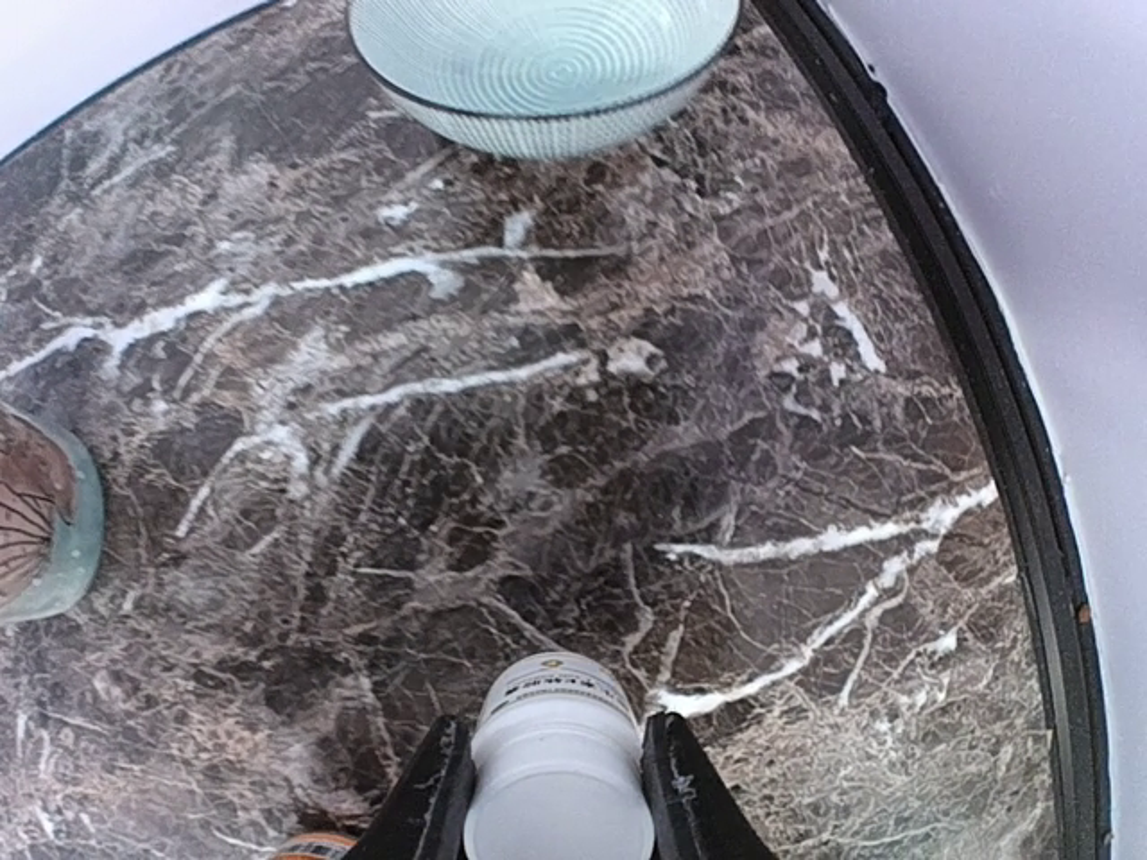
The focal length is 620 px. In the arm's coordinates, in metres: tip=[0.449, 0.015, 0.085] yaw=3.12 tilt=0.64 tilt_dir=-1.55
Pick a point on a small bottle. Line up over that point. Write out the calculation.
Small bottle: at (556, 748)
Spot straight below the gripper: (559, 743)
Offset right in the image ≈ 0.000 m
Offset up in the image ≈ 0.004 m
Image right, in the arm's axes = (cos(yaw), sin(yaw)) = (cos(3.12), sin(3.12)) = (-1.000, 0.022)
Image up, in the arm's axes = (-sin(yaw), cos(yaw)) = (-0.022, -1.000)
Move = offset right × image right + offset up × image up = 0.000 × (-1.000, 0.022) + 0.004 × (-0.022, -1.000) = (0.000, -0.004) m
New position = tip + move = (0.449, 0.015) + (0.000, -0.004) = (0.449, 0.011) m
Length of the move = √(0.000² + (-0.004)²) = 0.004 m
Lined up before moving (within 0.02 m)? 0.004 < 0.02, so yes
